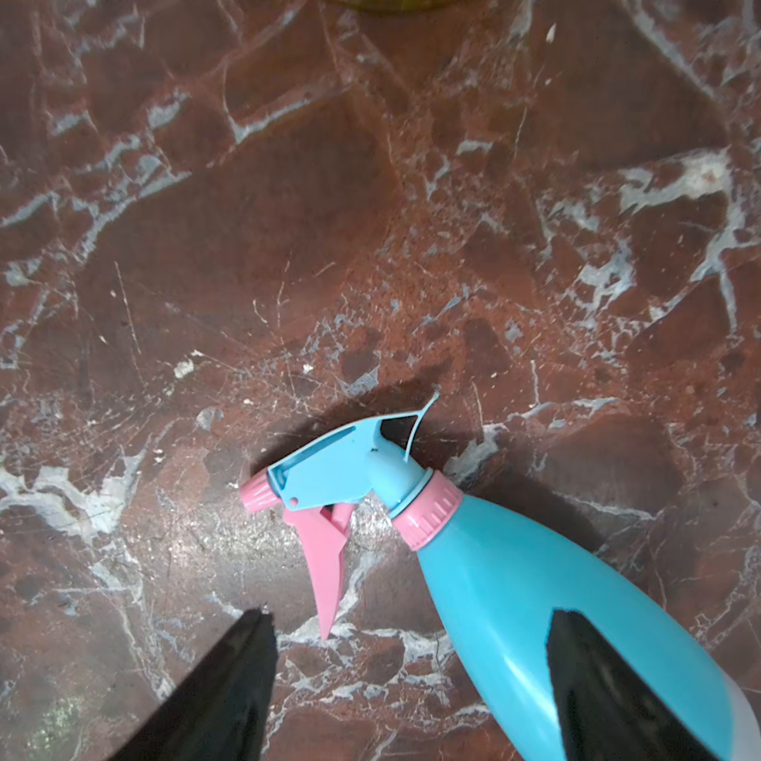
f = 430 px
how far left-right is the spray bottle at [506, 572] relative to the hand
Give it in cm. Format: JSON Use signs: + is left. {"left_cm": -3.7}
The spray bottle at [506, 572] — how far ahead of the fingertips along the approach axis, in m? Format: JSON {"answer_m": 0.057}
